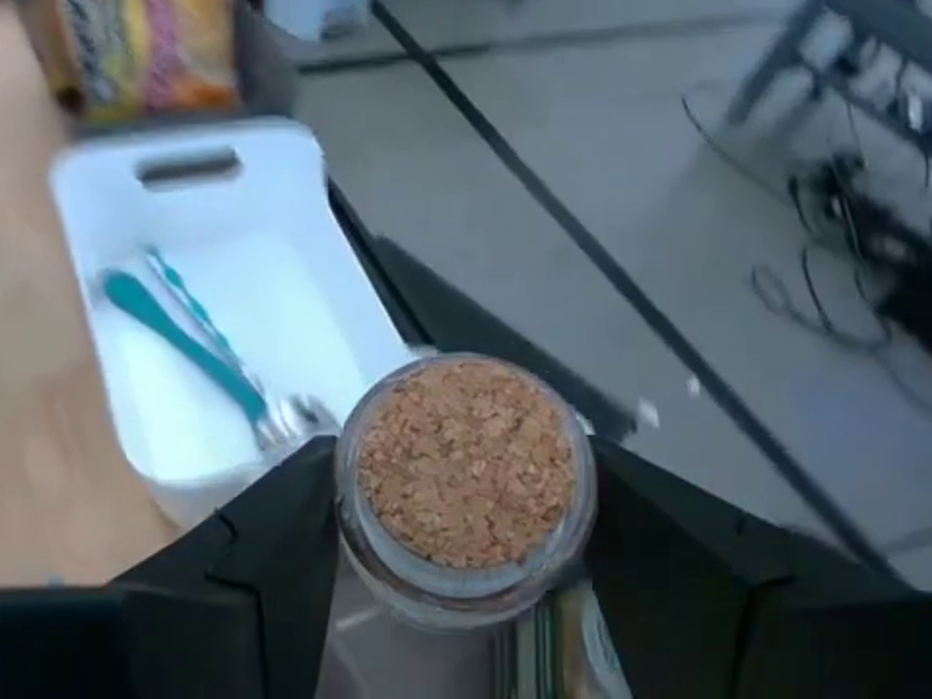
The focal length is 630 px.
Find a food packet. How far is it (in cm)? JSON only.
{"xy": [133, 55], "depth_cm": 40.9}
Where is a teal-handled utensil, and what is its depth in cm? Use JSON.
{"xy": [129, 294], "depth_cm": 35.9}
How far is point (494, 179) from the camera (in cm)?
188.4
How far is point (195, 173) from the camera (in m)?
0.354
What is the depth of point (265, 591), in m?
0.062
